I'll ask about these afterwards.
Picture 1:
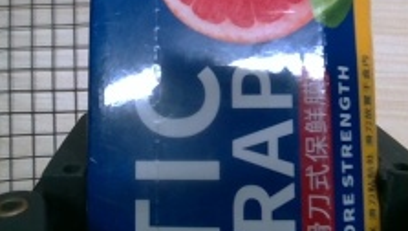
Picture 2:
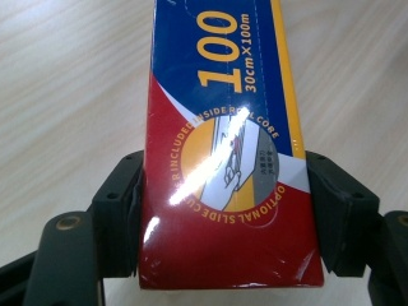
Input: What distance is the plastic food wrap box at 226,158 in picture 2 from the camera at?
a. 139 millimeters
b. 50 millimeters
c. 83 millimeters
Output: c.
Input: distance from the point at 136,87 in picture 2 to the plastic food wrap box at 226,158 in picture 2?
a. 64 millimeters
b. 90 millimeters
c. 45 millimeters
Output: b.
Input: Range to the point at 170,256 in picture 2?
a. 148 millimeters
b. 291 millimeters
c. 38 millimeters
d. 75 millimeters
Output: d.
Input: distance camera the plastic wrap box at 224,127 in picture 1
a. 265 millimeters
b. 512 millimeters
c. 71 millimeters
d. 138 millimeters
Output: c.
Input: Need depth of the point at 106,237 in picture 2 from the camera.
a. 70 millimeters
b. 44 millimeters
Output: a.
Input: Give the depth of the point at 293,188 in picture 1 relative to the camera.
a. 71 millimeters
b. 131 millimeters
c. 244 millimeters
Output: a.
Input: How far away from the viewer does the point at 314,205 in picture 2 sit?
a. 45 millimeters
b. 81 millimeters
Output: b.
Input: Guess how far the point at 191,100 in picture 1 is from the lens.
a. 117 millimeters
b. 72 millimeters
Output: b.
